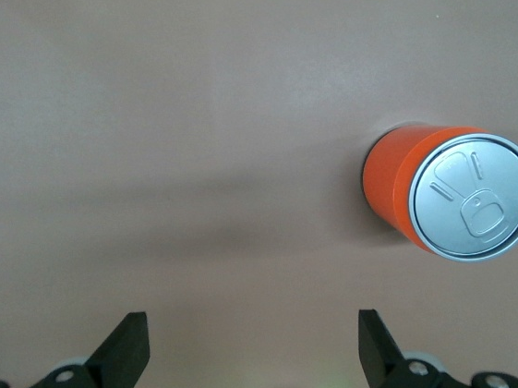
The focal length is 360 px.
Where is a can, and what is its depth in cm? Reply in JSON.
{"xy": [456, 187], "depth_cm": 44.4}
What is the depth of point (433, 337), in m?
0.689
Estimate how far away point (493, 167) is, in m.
0.439
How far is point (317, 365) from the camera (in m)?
0.697
